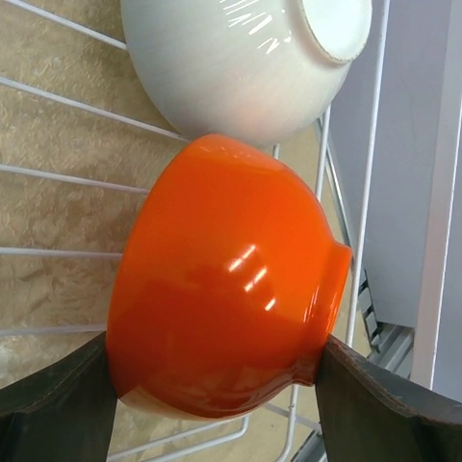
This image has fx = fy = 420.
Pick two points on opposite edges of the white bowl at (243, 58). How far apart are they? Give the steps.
Real size ≈ 9.0 cm
Edge pixels: (137, 73), (346, 73)
Apparent size = 346 − 137 = 209 px
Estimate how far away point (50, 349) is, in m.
0.19
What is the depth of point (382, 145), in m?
0.34
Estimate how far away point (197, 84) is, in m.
0.16
